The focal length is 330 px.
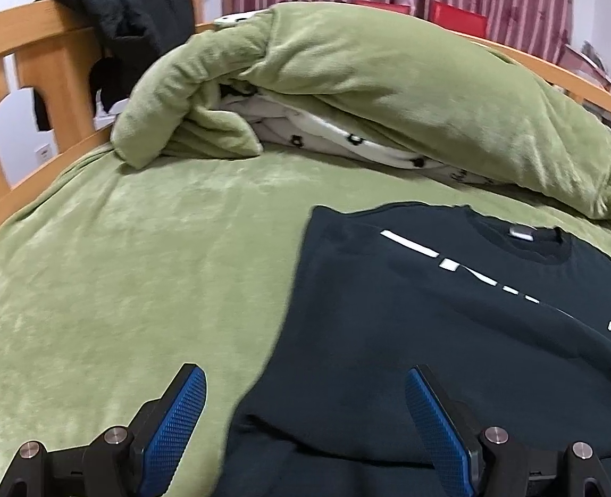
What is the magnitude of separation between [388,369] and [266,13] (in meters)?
0.548

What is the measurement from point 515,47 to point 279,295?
2.369 m

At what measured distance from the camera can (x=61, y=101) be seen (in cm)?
46.6

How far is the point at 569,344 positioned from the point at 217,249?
0.359m

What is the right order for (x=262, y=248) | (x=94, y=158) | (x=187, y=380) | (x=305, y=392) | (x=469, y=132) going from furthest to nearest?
(x=94, y=158) > (x=469, y=132) > (x=262, y=248) > (x=305, y=392) > (x=187, y=380)

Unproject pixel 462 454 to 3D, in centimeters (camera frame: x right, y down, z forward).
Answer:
(3.8, 4.9, 6.1)

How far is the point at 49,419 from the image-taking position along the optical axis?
175 millimetres

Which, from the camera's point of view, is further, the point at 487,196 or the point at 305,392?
the point at 487,196

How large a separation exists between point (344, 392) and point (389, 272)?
12.6 cm

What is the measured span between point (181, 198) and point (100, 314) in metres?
0.212

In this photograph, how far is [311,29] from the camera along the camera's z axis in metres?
0.414

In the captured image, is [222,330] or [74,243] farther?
[74,243]

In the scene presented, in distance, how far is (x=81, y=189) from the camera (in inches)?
18.57

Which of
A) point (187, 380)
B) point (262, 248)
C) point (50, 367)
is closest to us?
point (187, 380)

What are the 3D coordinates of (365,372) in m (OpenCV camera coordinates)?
(0.040, 0.083, 0.207)

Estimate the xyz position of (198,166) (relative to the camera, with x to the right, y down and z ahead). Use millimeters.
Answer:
(-179, -141, 519)

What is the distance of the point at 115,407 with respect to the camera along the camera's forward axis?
0.637 ft

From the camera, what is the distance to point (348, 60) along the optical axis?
15.92 inches

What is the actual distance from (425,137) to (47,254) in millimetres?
545

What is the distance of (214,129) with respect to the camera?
1.686 feet

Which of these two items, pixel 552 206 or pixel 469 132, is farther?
pixel 552 206

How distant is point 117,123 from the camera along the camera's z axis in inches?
17.72

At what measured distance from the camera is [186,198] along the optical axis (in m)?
0.432
